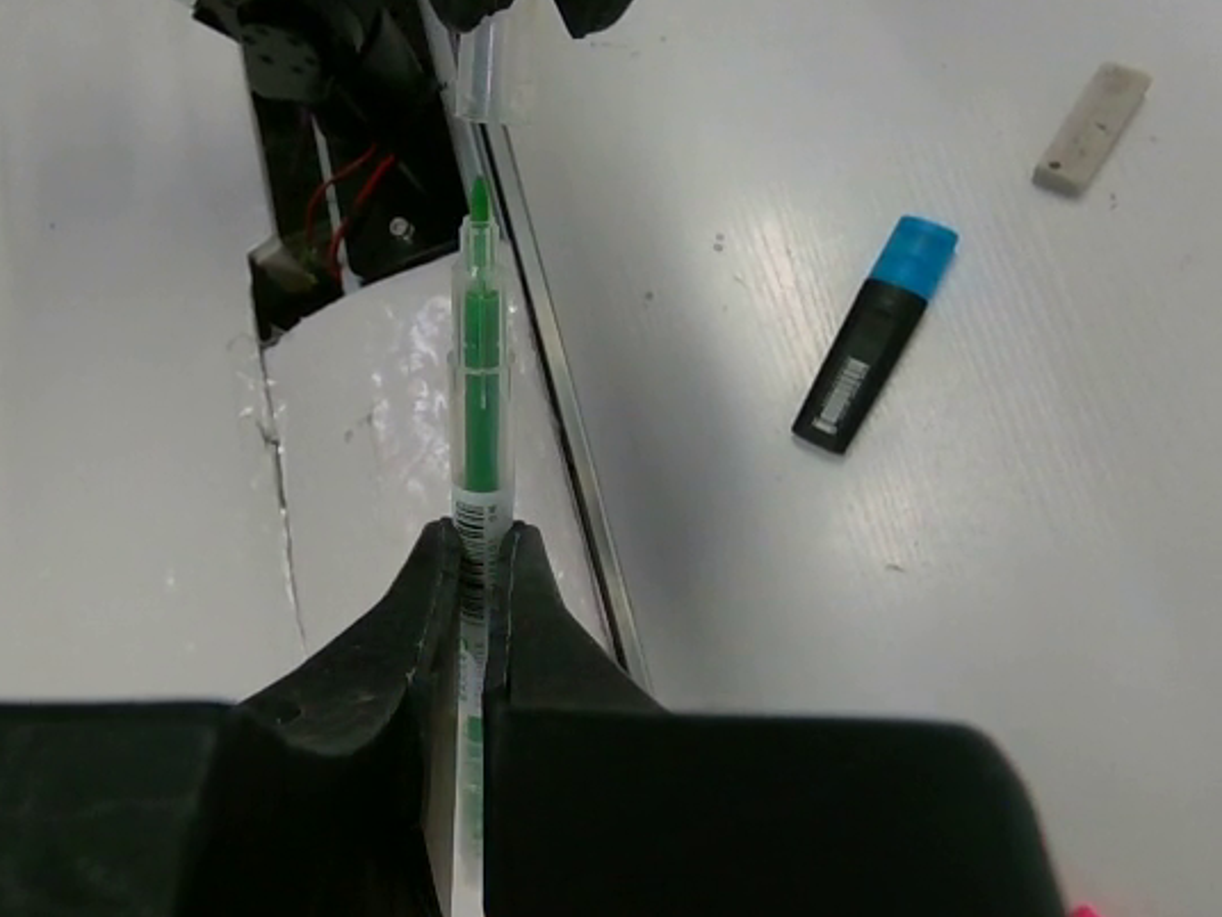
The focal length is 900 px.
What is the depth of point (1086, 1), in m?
0.387
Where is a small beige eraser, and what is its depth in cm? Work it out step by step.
Position in the image: (1100, 117)
Endpoints: (1054, 190), (1130, 68)
Apparent span = √((1130 - 1054)² + (190 - 68)²) = 144 px
Physical span ≈ 5.9 cm
Distance = focal length × physical span / apparent span = 900 × 5.9 / 144 = 36.9 cm
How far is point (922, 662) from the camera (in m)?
0.348
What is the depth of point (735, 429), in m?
0.392
